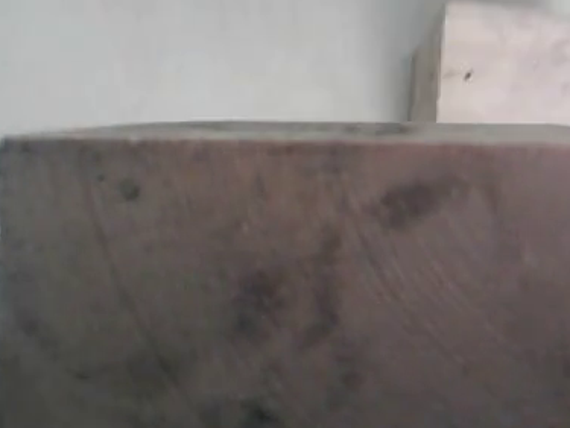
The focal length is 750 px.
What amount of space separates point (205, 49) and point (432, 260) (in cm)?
24.0

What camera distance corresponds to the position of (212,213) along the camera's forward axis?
0.069 metres

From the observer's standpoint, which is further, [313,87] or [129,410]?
[313,87]

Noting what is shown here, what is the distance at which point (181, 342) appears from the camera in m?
0.071

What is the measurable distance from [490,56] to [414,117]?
0.048 meters

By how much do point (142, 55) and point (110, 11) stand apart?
0.071ft

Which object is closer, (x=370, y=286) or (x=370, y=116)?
(x=370, y=286)

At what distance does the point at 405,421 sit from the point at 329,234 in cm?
1.8

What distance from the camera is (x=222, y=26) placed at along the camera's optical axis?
0.959 feet

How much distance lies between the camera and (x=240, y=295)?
6.9 centimetres

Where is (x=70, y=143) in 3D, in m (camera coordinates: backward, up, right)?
(-0.071, 0.007, -0.020)

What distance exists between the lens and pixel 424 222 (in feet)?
0.220

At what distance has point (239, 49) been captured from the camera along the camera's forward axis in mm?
292

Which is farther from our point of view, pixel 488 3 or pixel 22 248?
pixel 488 3

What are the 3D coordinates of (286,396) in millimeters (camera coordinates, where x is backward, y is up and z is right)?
(-69, -16, 0)

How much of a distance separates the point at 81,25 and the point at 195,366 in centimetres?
25.0

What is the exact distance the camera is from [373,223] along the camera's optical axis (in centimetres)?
6.7

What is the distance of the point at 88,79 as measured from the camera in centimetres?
29.3

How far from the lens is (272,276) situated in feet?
0.226

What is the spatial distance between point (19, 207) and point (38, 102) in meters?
0.235

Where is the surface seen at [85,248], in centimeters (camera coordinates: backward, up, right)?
(-7.2, -0.3, -1.8)
